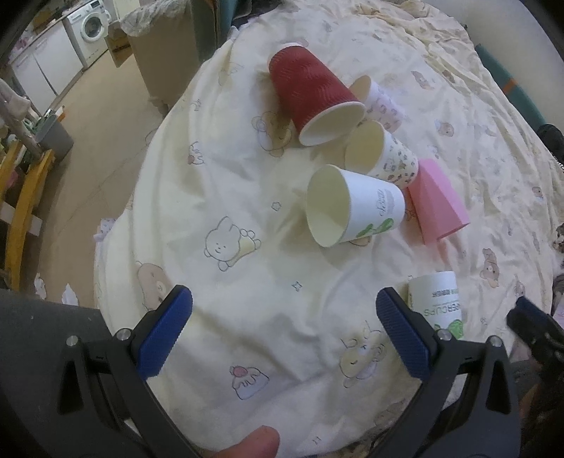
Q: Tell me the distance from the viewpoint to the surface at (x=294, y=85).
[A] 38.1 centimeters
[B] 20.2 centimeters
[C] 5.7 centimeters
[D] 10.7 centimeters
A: [B]
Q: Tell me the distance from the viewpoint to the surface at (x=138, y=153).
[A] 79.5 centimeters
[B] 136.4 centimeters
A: [A]
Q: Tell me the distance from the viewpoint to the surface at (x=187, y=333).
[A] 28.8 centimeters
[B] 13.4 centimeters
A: [B]
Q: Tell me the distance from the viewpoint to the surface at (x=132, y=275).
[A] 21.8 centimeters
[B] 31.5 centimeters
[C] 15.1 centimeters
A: [C]
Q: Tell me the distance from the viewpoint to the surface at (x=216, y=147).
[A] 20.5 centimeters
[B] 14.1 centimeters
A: [A]
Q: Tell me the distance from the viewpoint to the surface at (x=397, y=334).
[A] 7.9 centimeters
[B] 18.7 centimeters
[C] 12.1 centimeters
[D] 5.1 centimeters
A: [A]
